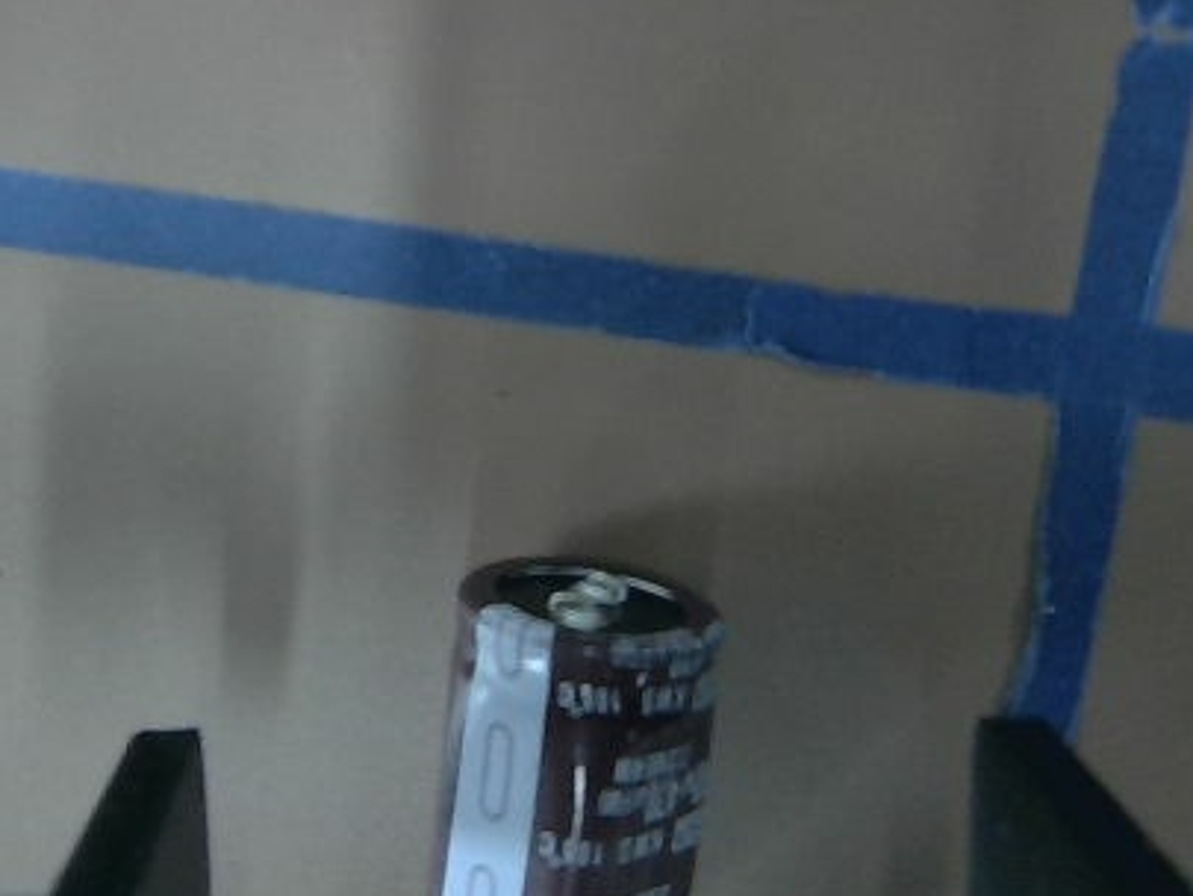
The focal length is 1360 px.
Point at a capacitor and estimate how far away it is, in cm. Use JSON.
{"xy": [584, 791], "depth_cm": 14.1}
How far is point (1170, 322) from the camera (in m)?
0.163
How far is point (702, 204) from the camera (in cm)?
16.5
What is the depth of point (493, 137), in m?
0.165
